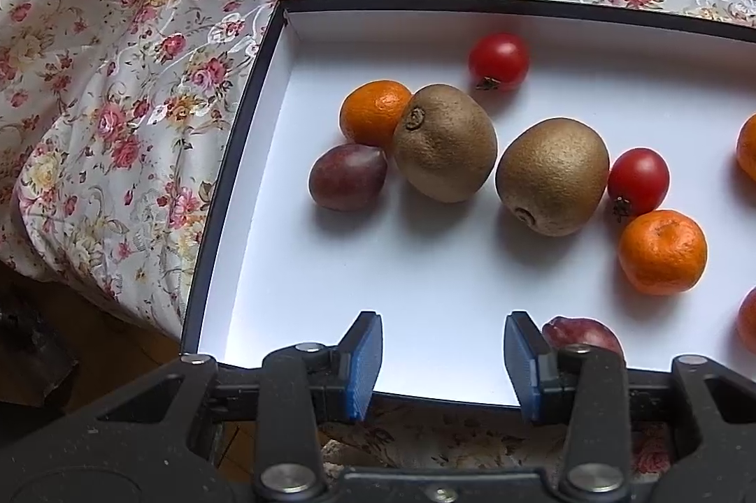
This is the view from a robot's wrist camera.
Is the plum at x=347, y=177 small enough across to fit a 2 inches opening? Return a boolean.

true

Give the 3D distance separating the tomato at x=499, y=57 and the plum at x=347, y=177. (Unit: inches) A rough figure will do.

As the crow flies, the tomato at x=499, y=57 to the plum at x=347, y=177 is 4 inches.

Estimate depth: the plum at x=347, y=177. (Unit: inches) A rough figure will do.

The plum at x=347, y=177 sits 10 inches from the camera.

